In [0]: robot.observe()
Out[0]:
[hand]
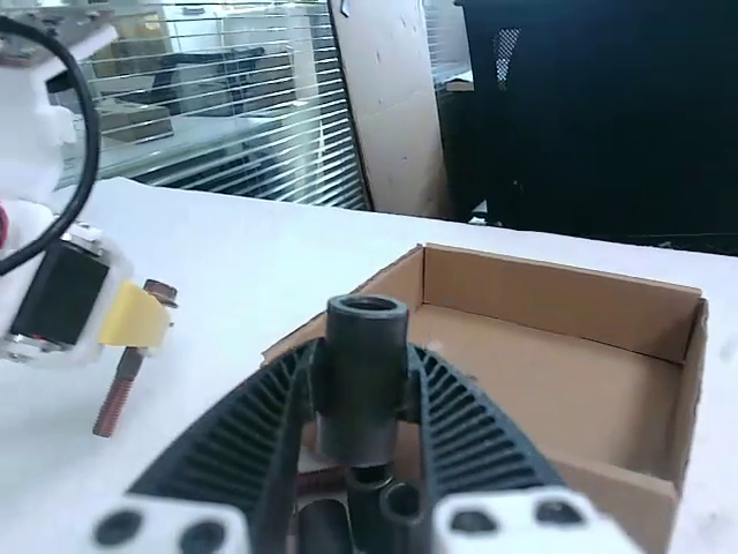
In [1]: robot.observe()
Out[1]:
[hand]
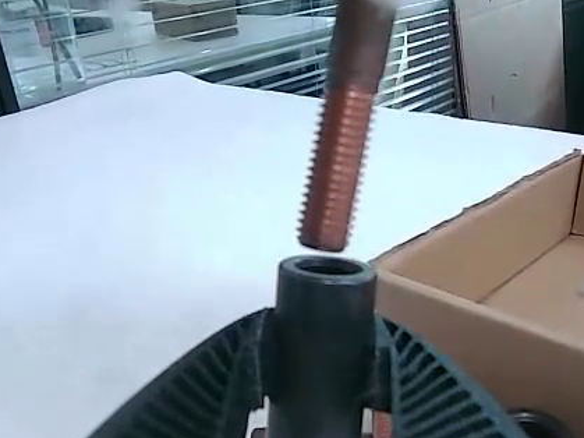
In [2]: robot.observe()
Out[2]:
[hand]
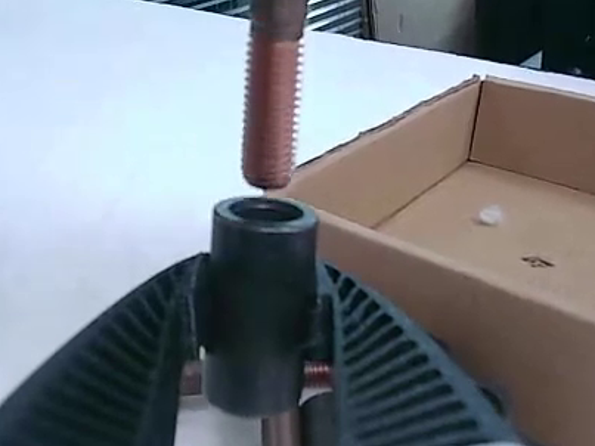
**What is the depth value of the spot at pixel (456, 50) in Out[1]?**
It's about 107.9 cm away.

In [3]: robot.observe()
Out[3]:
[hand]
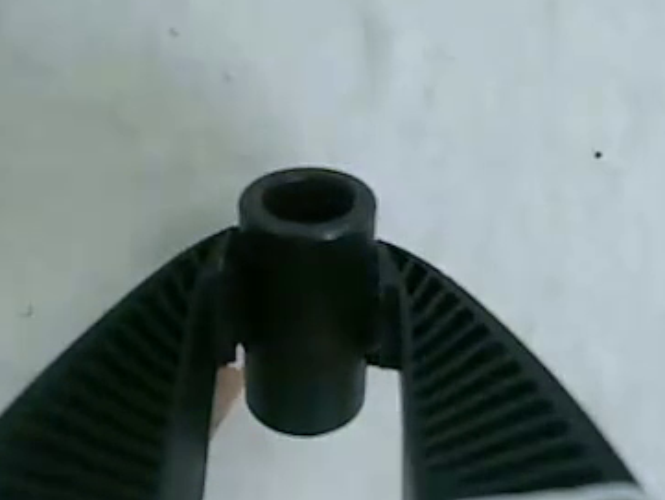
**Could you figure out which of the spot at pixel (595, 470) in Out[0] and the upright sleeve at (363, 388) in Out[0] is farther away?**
The spot at pixel (595, 470) in Out[0] is the more distant one.

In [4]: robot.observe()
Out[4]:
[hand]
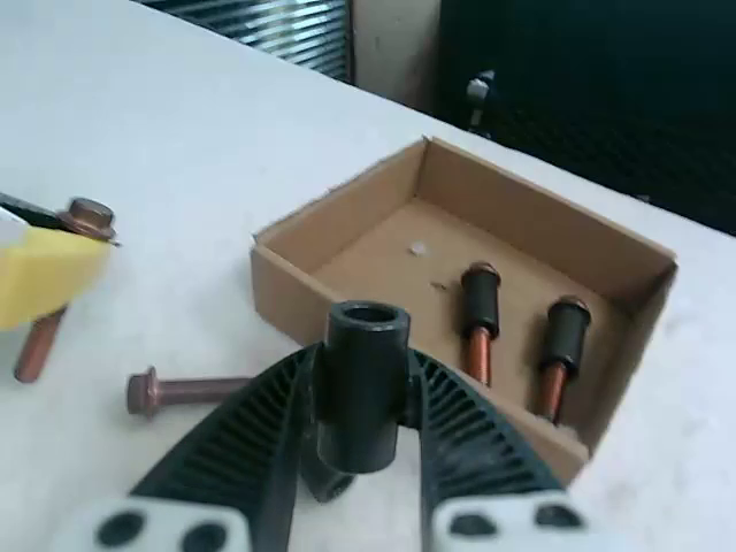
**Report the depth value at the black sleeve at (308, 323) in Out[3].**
12.0 cm.

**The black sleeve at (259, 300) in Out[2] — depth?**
Roughly 12.1 cm from the viewpoint.

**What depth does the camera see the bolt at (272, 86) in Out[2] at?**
The camera is 11.3 cm from the bolt at (272, 86) in Out[2].

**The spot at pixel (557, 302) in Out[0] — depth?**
It's roughly 29.3 cm from the lens.

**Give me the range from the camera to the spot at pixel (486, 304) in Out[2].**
Maybe 16.7 cm.

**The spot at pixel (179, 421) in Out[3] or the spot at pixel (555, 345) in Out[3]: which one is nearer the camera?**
The closer one is the spot at pixel (179, 421) in Out[3].

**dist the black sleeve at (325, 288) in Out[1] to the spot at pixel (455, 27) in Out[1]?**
103.6 cm

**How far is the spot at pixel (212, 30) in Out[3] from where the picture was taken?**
Estimated at 14.5 cm.

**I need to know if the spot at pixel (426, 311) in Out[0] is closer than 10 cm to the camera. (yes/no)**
No.

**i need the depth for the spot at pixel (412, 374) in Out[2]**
9.8 cm from the camera.

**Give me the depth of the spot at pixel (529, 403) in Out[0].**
Estimated at 24.9 cm.

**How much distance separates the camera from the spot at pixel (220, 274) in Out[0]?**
It's about 41.5 cm away.

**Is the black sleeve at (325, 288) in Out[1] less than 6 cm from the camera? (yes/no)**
No.

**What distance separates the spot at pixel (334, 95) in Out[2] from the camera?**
I'd estimate 40.8 cm.

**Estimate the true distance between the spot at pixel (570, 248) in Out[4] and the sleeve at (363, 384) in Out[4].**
Estimated: 20.0 cm.

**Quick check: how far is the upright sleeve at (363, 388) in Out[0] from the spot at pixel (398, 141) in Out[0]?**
Roughly 114.6 cm in a straight line.

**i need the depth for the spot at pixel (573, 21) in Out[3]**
It's 14.5 cm away.

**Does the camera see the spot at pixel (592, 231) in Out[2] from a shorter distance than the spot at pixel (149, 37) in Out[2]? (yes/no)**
Yes.

